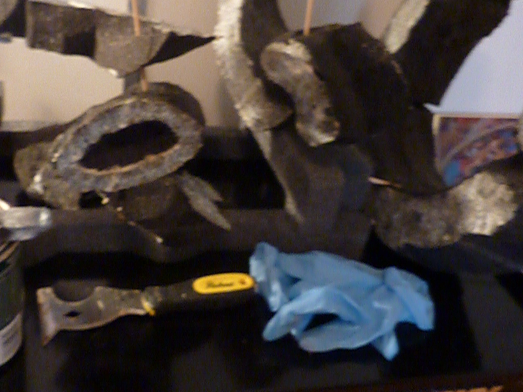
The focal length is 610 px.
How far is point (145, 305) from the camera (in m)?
0.57
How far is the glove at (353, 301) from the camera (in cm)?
60.3
